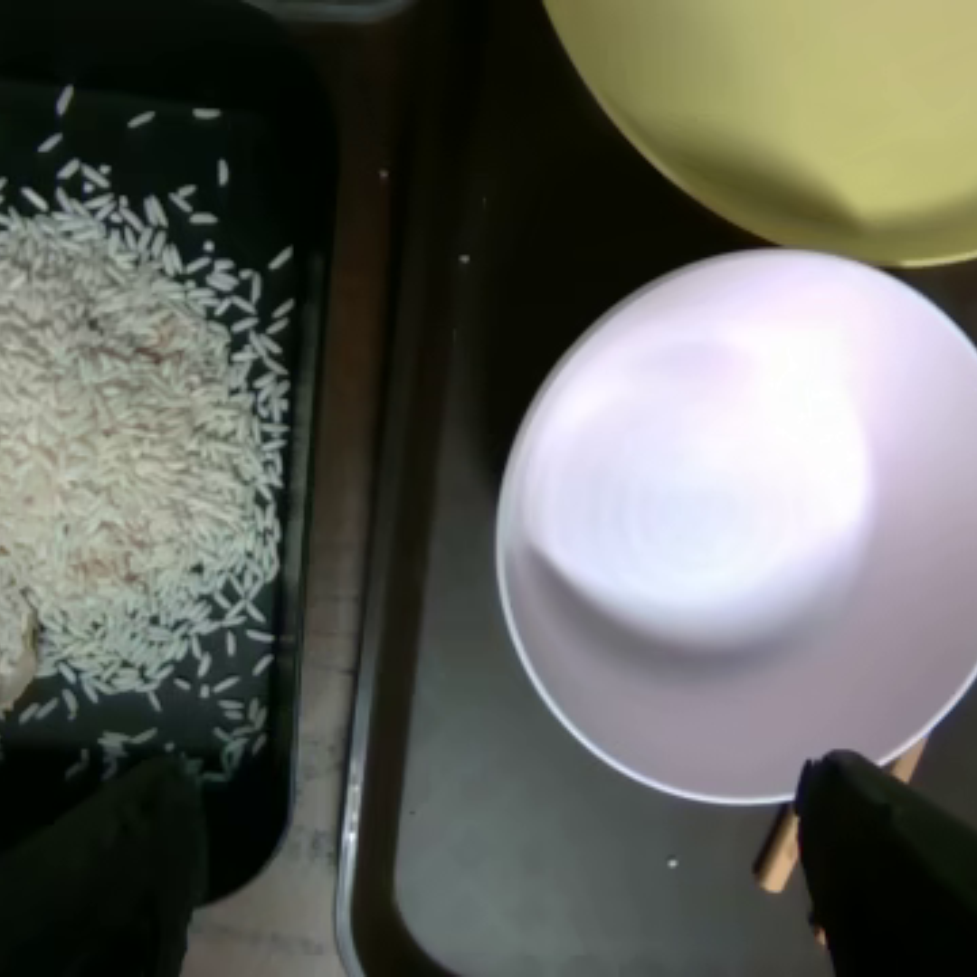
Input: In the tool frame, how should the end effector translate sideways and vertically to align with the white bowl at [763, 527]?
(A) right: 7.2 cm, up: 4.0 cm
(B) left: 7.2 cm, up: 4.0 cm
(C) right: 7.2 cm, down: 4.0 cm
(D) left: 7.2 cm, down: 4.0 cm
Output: (C)
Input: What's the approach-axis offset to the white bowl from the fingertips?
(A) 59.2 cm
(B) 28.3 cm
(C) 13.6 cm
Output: (C)
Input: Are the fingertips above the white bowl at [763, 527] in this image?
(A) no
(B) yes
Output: (A)
